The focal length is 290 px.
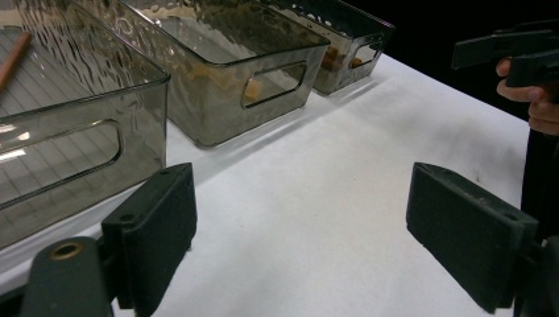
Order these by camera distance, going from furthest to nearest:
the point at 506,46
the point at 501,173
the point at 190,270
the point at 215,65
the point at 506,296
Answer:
1. the point at 501,173
2. the point at 506,46
3. the point at 215,65
4. the point at 190,270
5. the point at 506,296

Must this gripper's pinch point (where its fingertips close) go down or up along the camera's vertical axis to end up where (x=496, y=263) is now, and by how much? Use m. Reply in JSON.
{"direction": "down", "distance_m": 0.016}

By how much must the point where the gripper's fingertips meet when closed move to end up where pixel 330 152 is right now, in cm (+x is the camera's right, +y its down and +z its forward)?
(4.0, -1.4, 16.8)

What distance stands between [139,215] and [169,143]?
7.00 inches

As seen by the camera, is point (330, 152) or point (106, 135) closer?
point (106, 135)

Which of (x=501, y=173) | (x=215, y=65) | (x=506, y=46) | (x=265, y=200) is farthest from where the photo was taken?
(x=501, y=173)

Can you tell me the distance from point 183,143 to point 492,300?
8.64 inches

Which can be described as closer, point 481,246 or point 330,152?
point 481,246

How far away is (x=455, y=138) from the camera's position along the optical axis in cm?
37.7

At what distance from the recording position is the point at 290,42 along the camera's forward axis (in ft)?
1.034

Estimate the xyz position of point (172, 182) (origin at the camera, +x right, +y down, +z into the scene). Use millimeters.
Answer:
(-32, 7, 84)

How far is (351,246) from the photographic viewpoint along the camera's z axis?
0.205 m

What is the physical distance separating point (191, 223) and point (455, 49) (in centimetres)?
30.3

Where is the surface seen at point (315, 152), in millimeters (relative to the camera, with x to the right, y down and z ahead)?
(35, -6, 275)

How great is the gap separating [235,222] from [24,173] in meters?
0.135

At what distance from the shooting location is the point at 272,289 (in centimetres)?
16.8

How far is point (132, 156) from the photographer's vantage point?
17.5cm

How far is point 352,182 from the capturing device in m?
0.257

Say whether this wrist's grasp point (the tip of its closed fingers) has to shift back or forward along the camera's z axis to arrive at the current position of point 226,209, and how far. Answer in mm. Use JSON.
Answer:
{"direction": "forward", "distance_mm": 87}

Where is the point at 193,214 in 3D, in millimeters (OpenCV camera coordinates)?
(-30, 19, 99)

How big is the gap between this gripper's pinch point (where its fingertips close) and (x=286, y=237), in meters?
0.096

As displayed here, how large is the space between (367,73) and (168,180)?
0.409 meters

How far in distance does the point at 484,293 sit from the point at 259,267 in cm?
12.9

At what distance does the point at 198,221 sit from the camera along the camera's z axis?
0.618 ft

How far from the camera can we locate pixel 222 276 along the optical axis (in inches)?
6.53

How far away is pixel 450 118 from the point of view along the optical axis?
0.421 metres

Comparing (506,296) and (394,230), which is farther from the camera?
(394,230)
